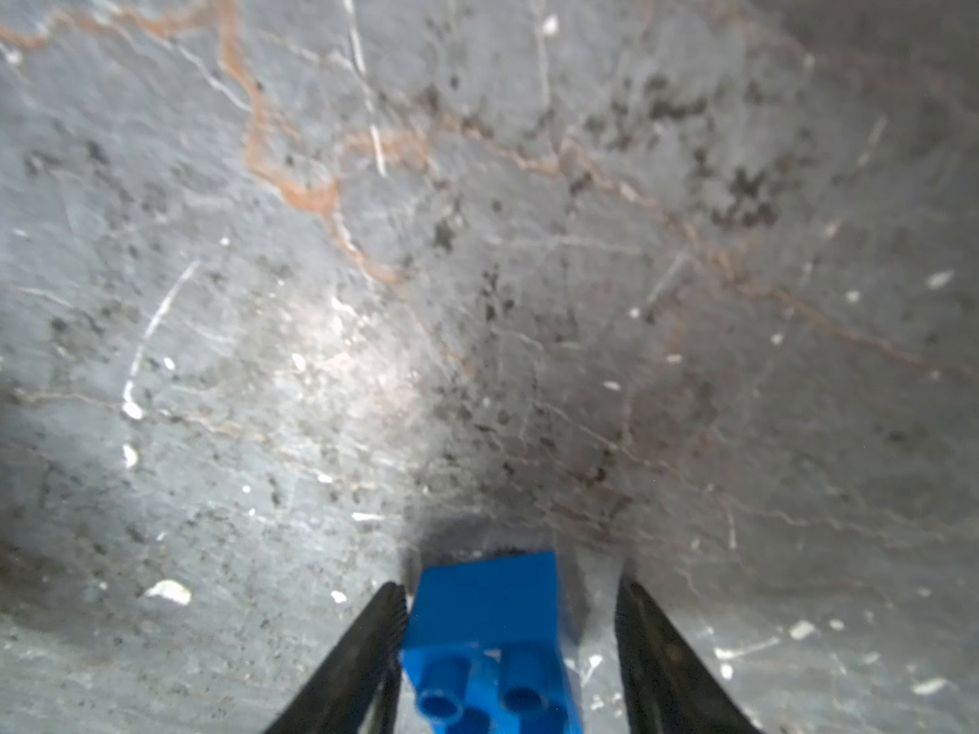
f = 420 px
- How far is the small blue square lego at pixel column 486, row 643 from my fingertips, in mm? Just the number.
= 14
